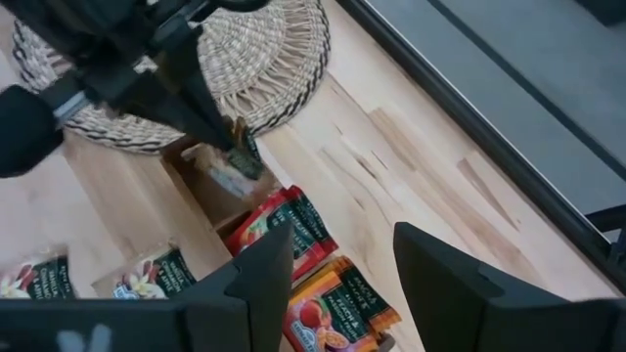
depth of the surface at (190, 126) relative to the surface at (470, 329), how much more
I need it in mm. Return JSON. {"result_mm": 141}
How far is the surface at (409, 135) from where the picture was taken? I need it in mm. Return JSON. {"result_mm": 398}
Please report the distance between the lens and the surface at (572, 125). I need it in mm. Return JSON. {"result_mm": 1624}
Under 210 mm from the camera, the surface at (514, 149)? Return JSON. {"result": false}
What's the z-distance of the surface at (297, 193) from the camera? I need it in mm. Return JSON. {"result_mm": 272}
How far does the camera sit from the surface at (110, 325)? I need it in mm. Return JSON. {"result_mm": 36}
